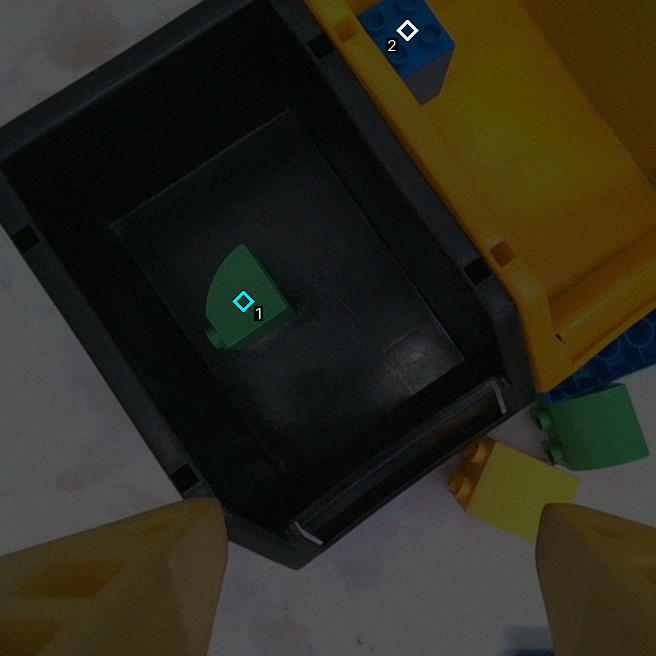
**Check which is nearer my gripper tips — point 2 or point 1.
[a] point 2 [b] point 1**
b

